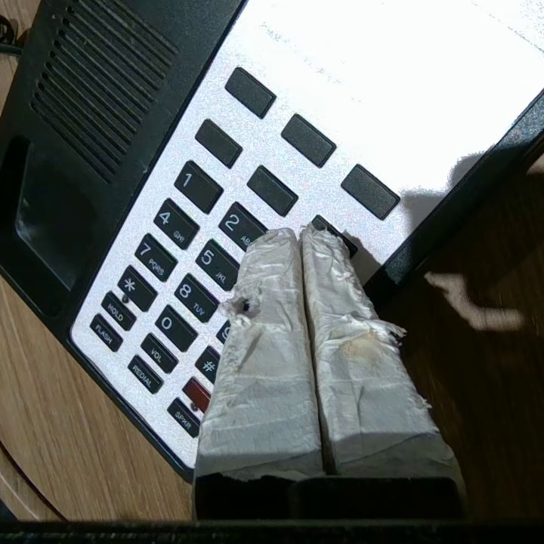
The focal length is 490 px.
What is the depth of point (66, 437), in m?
0.249
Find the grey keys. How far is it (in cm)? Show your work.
Position in the image: (198, 188)
Edges: (181, 171), (215, 203)
Apparent size = √((215 − 181)² + (203 − 171)²) = 47 px
Physical size ≈ 1.6 cm
Distance from the camera = focal length × physical size ÷ apparent size = 490 × 1.6 ÷ 47 = 16.7 cm
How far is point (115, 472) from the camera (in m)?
0.238
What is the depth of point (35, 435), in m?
0.257
